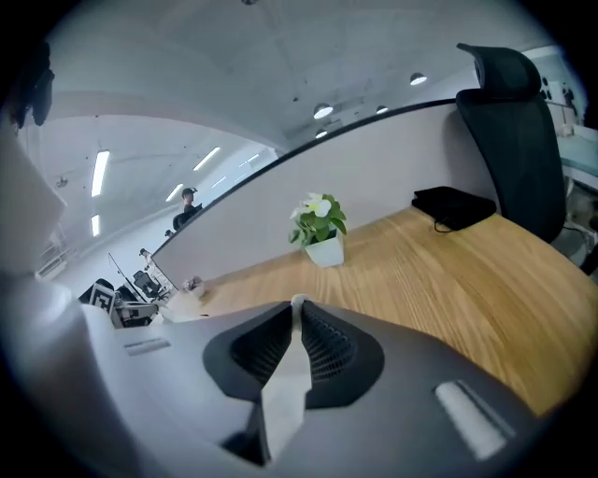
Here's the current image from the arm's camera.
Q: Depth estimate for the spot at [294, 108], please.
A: 356.0 cm
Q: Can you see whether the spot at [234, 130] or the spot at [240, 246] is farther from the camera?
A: The spot at [234, 130]
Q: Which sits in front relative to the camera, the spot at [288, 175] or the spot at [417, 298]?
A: The spot at [417, 298]
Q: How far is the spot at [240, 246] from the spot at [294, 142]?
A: 605.0 cm
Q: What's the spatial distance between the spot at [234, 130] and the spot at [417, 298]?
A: 281.6 cm
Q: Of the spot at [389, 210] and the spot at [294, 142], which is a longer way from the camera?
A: The spot at [294, 142]
